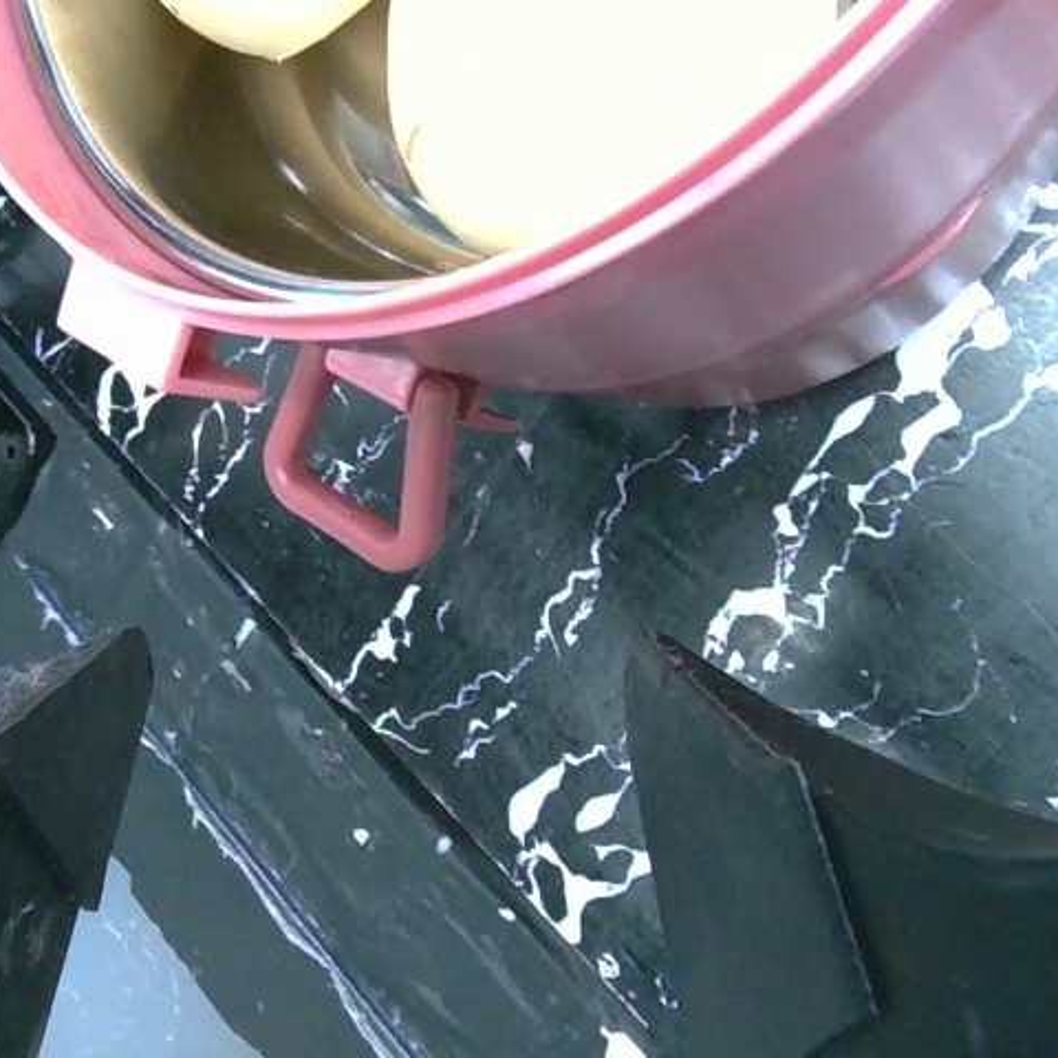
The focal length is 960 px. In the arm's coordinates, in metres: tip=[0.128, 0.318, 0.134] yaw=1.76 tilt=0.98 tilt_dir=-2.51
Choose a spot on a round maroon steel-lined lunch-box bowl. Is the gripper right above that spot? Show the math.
Round maroon steel-lined lunch-box bowl: at (801, 247)
Where the gripper would land: (635, 596)
Error right in the image ≈ 0.065 m
Error up in the image ≈ 0.049 m
Image right, in the arm's axes = (cos(yaw), sin(yaw)) = (cos(1.76), sin(1.76)) = (-0.188, 0.982)
Image up, in the arm's axes = (-sin(yaw), cos(yaw)) = (-0.982, -0.188)
Move = error right · image right + error up · image up = 0.065 · (-0.188, 0.982) + 0.049 · (-0.982, -0.188) = (-0.060, 0.055) m
New position = tip + move = (0.128, 0.318) + (-0.060, 0.055) = (0.068, 0.373) m
Distance to move = √((-0.060)² + 0.055²) = 0.081 m
Lined up (within 0.02 m)? 0.081 ≥ 0.02, so no
